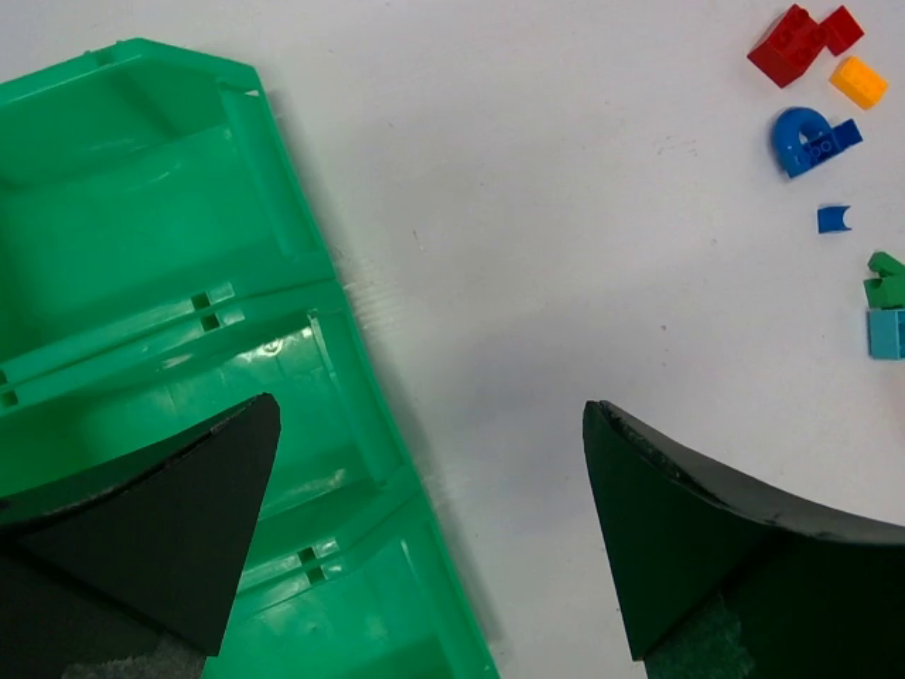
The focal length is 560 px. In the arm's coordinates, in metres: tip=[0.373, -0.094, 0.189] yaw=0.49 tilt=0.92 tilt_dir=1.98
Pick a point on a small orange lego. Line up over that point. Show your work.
Small orange lego: at (856, 78)
Going straight down, the gripper lands at: (412, 384)
Offset right in the picture: about 0.279 m
Offset up in the picture: about 0.197 m
Picture right, in the arm's axes = (cos(yaw), sin(yaw)) = (cos(0.49), sin(0.49)) = (0.882, 0.471)
Picture up, in the arm's axes = (-sin(yaw), cos(yaw)) = (-0.471, 0.882)
Move = offset right * picture right + offset up * picture up = 0.279 * (0.882, 0.471) + 0.197 * (-0.471, 0.882) = (0.153, 0.305) m
New position = tip + move = (0.373, -0.094) + (0.153, 0.305) = (0.526, 0.211) m
Distance to move = sqrt(0.153^2 + 0.305^2) = 0.341 m
Lined up already (within 0.02 m)? 0.341 >= 0.02, so no
